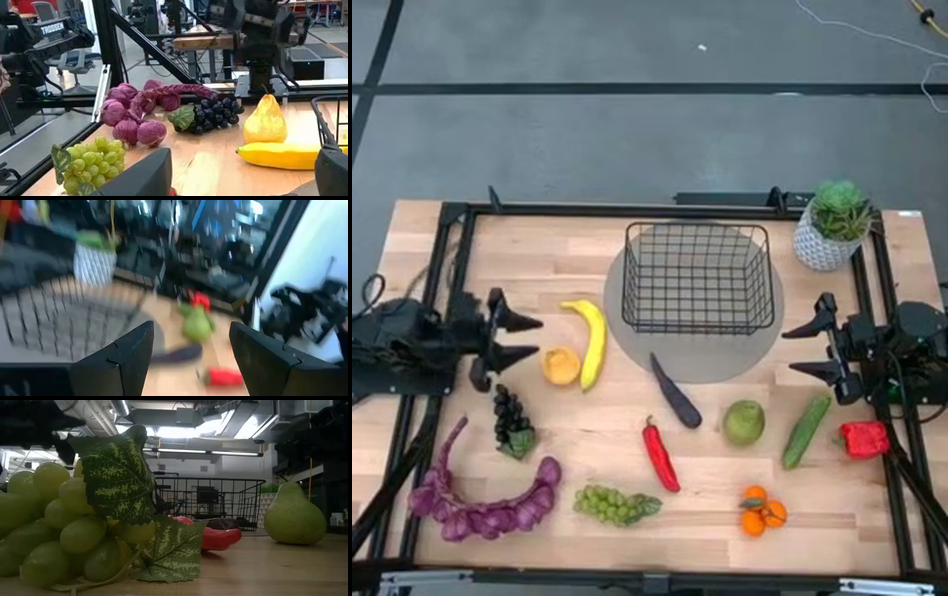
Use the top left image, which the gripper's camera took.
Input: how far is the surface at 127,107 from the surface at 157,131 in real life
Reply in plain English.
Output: Around 15 cm.
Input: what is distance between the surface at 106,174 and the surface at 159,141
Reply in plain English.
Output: Best guess: 12 cm.
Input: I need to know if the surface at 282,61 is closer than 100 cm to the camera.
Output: yes
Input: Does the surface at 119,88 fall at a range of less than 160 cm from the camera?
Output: yes
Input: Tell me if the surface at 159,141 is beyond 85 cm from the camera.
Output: no
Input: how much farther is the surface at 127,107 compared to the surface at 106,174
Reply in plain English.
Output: 20 cm, approximately.
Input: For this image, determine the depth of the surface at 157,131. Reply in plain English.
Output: I'd estimate 56 cm.
